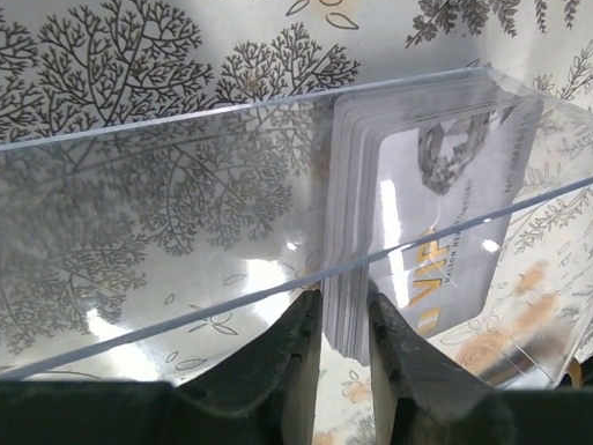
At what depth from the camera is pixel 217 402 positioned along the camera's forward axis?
0.070 m

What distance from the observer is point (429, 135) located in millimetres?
121

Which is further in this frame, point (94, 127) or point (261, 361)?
point (94, 127)

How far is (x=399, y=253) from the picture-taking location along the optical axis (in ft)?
0.461

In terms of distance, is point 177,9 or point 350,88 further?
point 350,88

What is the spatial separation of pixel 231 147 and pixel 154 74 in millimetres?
26

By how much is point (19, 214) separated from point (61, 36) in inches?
1.60

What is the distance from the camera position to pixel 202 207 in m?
0.135

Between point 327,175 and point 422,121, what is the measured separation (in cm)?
3.7

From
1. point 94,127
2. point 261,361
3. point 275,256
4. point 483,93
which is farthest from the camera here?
point 275,256

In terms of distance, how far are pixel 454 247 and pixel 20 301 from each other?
11.9 centimetres

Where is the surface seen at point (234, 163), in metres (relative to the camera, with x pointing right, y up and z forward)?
(-0.016, 0.015, 0.131)

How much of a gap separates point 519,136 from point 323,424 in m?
0.162

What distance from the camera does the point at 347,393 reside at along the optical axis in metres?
0.225

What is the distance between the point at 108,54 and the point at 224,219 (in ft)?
0.167

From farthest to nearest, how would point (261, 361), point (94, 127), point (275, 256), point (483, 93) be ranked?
point (275, 256)
point (483, 93)
point (94, 127)
point (261, 361)

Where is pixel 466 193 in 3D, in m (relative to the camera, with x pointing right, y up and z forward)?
(0.048, 0.008, 0.136)

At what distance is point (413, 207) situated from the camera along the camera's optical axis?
0.131 m

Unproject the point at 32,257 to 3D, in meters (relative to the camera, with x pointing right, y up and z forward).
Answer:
(-0.061, -0.008, 0.123)

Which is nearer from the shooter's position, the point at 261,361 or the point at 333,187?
the point at 261,361

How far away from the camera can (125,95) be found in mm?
112

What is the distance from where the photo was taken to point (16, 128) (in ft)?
0.352

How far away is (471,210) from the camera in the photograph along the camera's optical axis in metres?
0.139
